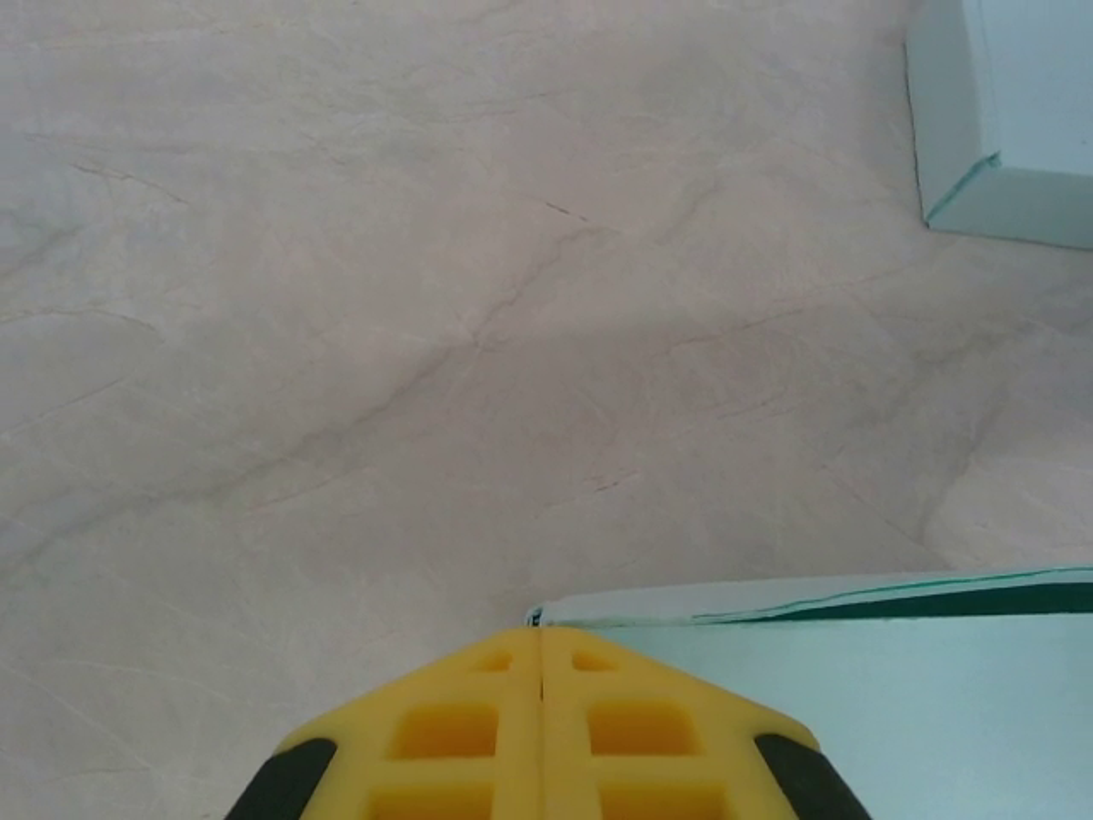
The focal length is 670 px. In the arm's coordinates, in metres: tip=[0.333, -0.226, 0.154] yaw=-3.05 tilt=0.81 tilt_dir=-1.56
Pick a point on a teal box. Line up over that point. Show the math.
Teal box: at (999, 69)
Spot straight below the gripper: (505, 663)
Offset right in the picture ≈ 0.186 m
Offset up in the picture ≈ 0.211 m
Picture right, in the arm's axes = (cos(yaw), sin(yaw)) = (cos(-3.05), sin(-3.05)) = (-0.996, -0.091)
Picture up, in the arm's axes = (-sin(yaw), cos(yaw)) = (0.091, -0.996)
Move = offset right · picture right + offset up · picture up = 0.186 · (-0.996, -0.091) + 0.211 · (0.091, -0.996) = (-0.166, -0.227) m
New position = tip + move = (0.333, -0.226) + (-0.166, -0.227) = (0.167, -0.453) m
Distance to move = √((-0.166)² + (-0.227)²) = 0.281 m
Lined up before moving (within 0.02 m)? 0.281 ≥ 0.02, so no
